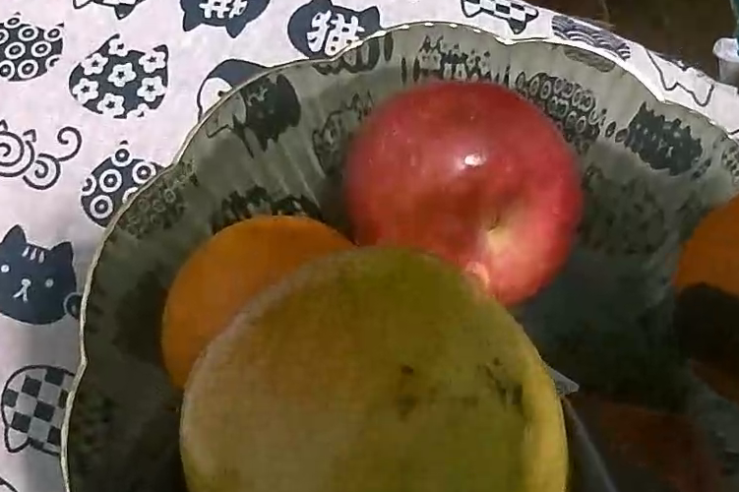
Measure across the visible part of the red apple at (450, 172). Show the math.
Real span ≈ 7.0 cm
Opposite edges: (357, 134), (576, 225)
Span in the image = √((576 − 357)² + (225 − 134)²) = 237 px
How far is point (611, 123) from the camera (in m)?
0.244
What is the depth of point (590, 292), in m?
0.221
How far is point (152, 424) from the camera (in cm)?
9.4
